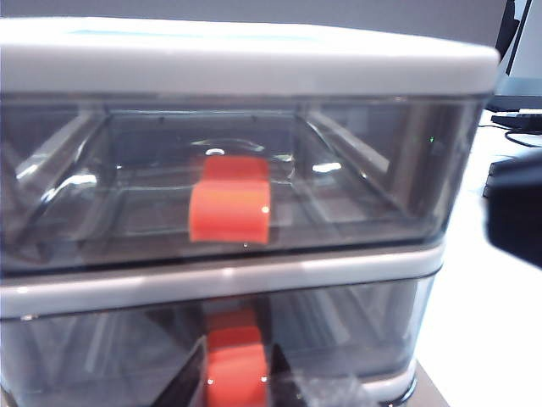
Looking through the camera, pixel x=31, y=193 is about 8.4 centimeters away.
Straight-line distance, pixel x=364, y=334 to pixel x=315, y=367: 1.9 centimeters.
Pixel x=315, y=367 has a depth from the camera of 12.3 centimeters.
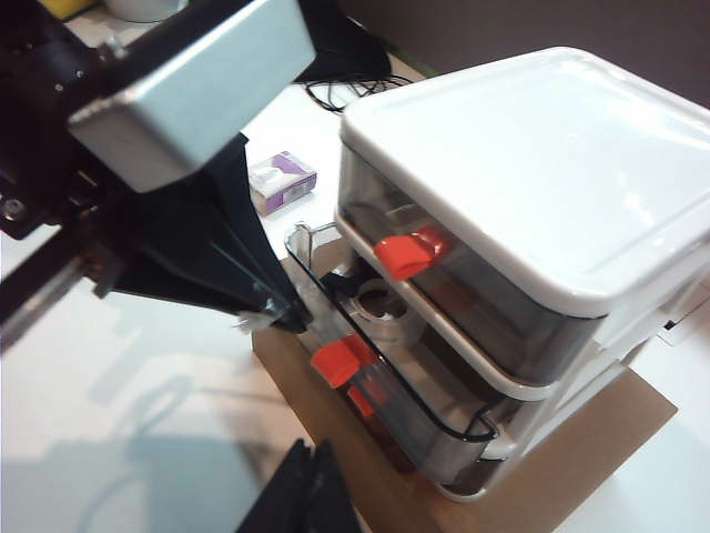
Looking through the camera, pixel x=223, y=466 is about 34.3 centimeters away.
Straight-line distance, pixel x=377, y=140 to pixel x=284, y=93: 59.9 centimeters.
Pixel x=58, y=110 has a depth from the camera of 16.4 centimeters.
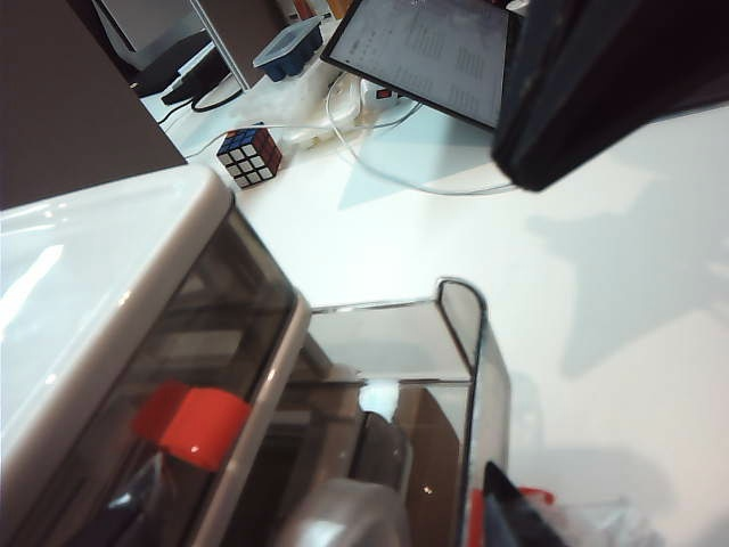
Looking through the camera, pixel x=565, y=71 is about 9.2 centimeters away.
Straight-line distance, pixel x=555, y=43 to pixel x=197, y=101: 109.1 centimeters.
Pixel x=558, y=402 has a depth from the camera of 32.4 centimeters.
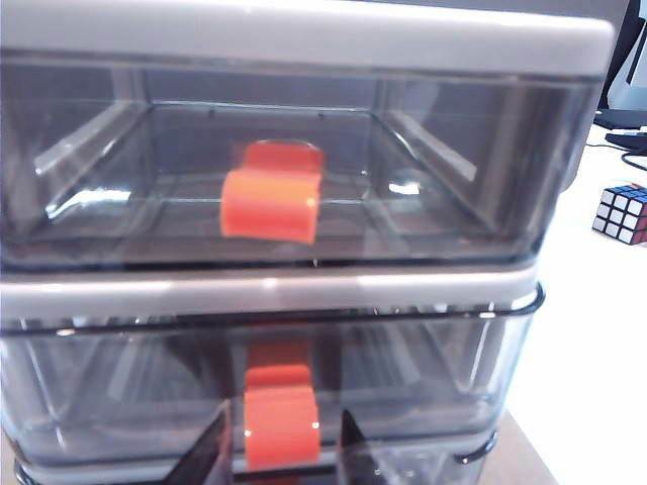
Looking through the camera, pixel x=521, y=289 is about 10.8 centimeters away.
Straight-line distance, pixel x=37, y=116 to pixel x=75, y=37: 1.7 centimeters.
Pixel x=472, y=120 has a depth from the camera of 9.7 centimeters.
